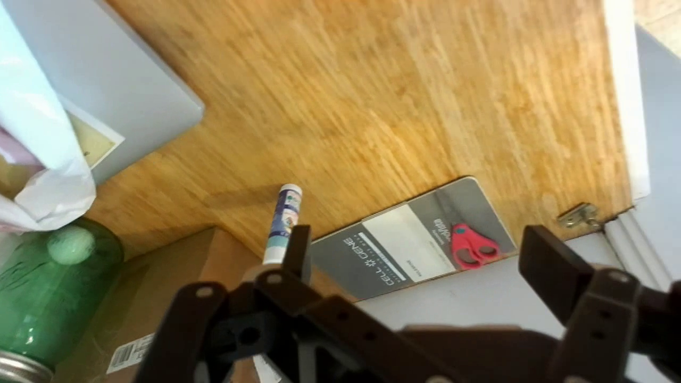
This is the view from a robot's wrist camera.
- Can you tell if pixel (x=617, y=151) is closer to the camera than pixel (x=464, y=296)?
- Yes.
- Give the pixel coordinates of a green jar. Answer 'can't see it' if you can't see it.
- (x=52, y=287)
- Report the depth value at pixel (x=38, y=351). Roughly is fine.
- Approx. 14 inches.
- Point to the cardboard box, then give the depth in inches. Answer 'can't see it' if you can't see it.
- (x=160, y=287), 16 inches
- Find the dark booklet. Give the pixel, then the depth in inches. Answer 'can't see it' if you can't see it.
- (x=346, y=261), 18 inches
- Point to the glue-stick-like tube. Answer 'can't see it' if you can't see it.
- (x=282, y=221)
